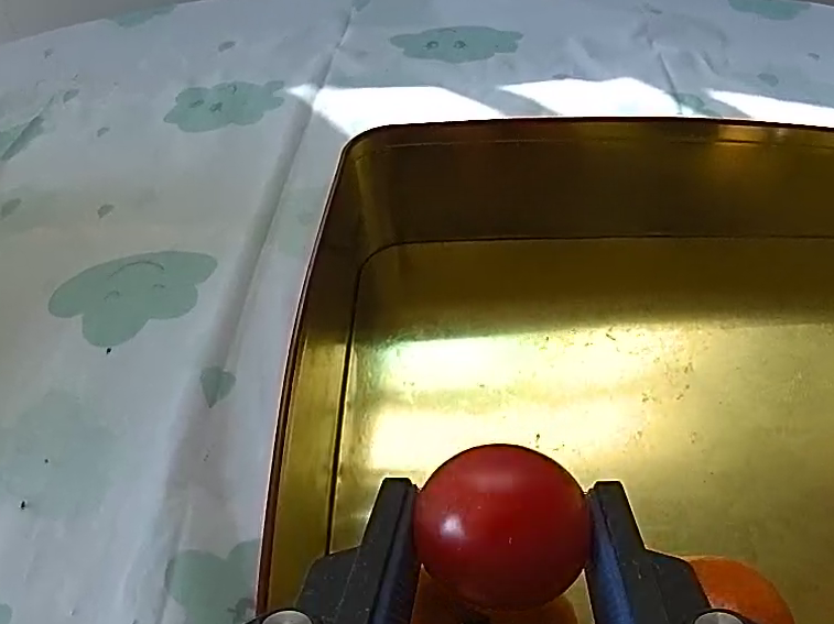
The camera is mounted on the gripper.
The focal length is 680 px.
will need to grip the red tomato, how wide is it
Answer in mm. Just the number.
27
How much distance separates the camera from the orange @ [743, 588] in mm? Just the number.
117
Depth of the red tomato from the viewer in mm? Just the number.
97
